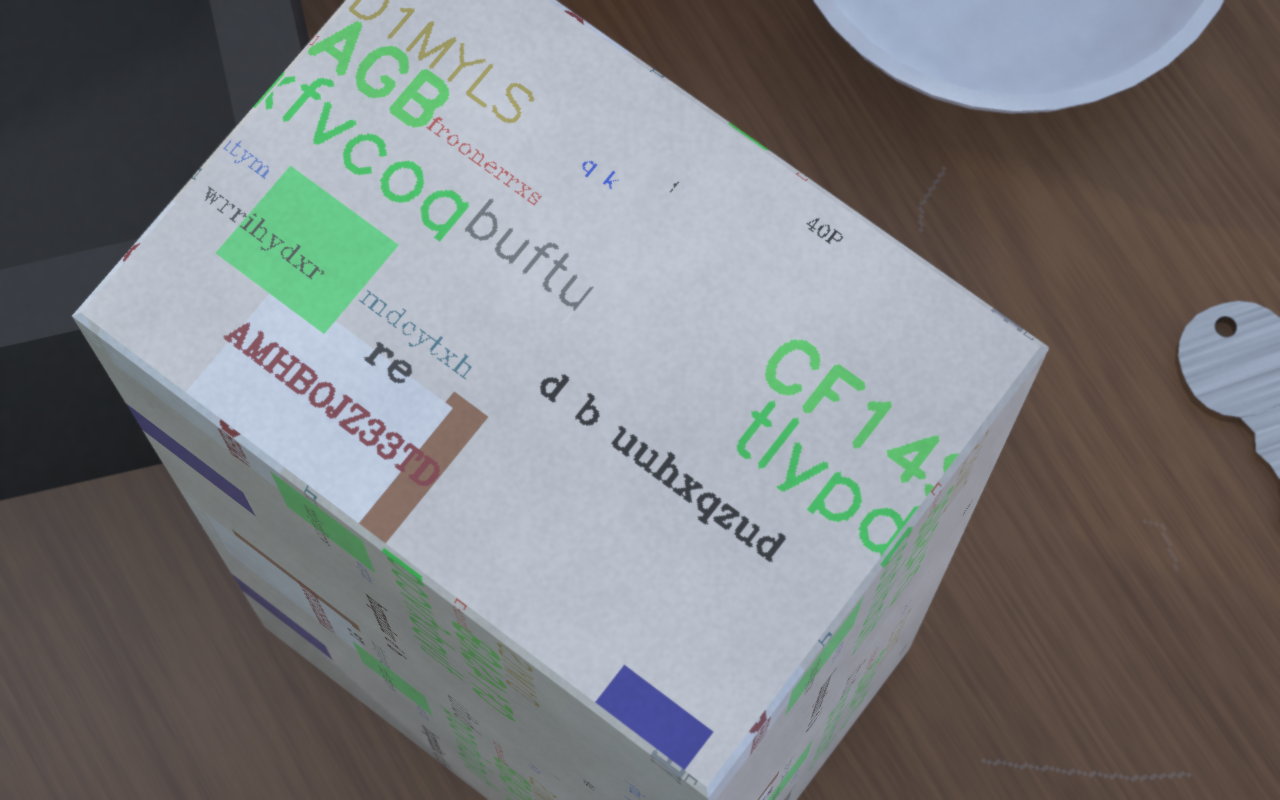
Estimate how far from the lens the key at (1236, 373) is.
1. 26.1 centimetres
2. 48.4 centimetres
2. 48.4 centimetres
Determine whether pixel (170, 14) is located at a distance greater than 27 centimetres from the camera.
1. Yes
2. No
1. Yes
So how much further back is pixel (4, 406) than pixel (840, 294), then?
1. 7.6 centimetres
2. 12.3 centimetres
2. 12.3 centimetres
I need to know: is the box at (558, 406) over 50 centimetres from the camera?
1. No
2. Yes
1. No
